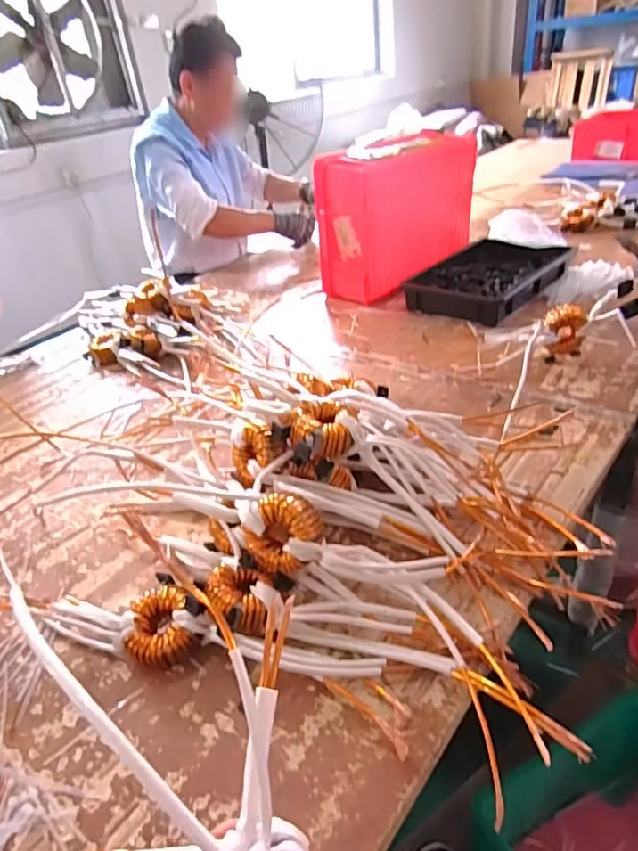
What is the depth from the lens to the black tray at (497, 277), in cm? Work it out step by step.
Edge pixels: (406, 307), (571, 249)
Actual size across the line of sight ≈ 39.2 cm
Apparent size = √((571 − 406)² + (307 − 249)²) = 175 px
Focal length ≈ 560 px
Depth = focal length × actual size / apparent size = 560 × 39.2 / 175 = 125.4 cm
